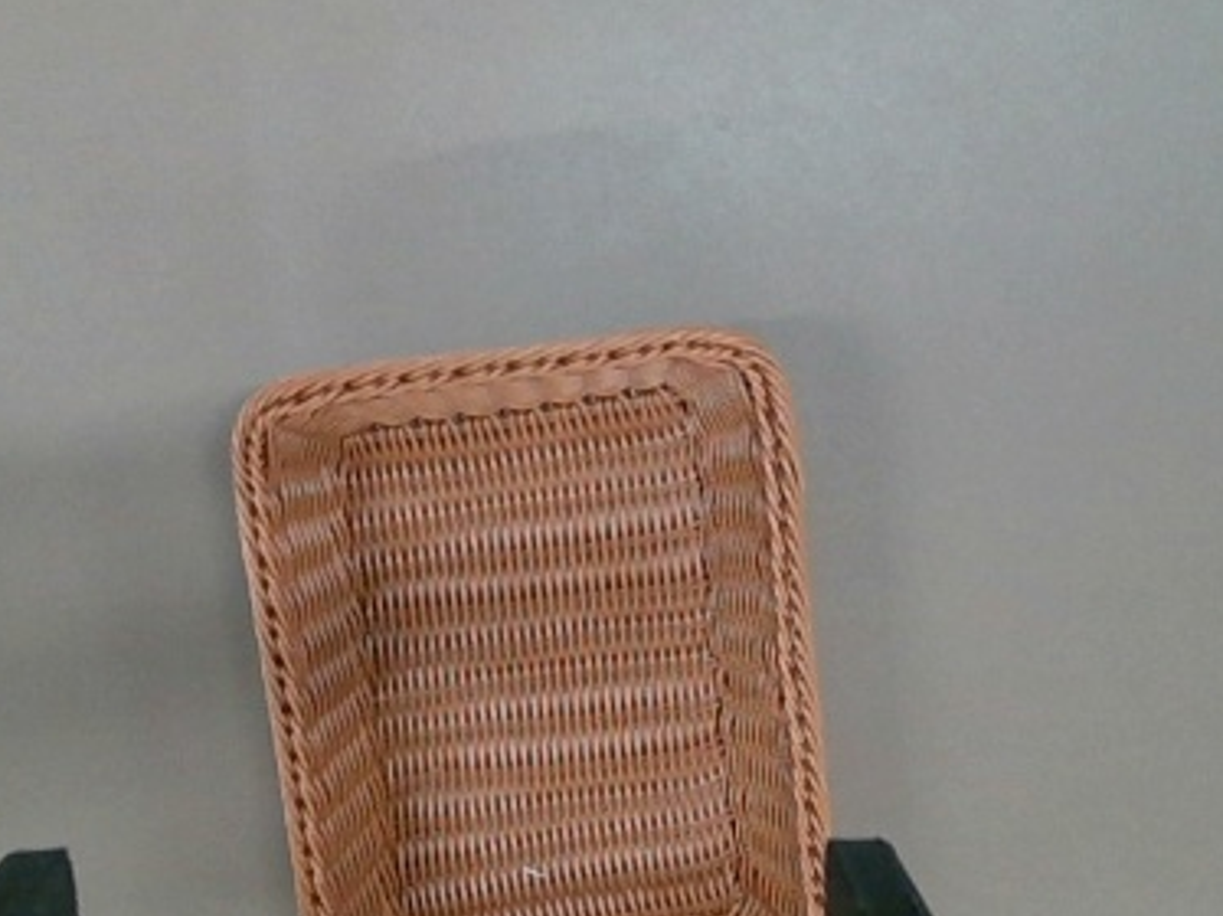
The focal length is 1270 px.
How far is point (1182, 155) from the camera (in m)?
0.576
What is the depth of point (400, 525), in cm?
60.8
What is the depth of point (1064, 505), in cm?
60.1
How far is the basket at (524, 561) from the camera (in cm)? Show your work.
Real size ≈ 24.3 cm
Edge pixels: (276, 744), (812, 680)
Apparent size = √((812 − 276)² + (744 − 680)²) = 540 px
Distance = focal length × real size ÷ apparent size = 1270 × 24.3 ÷ 540 = 57.1 cm
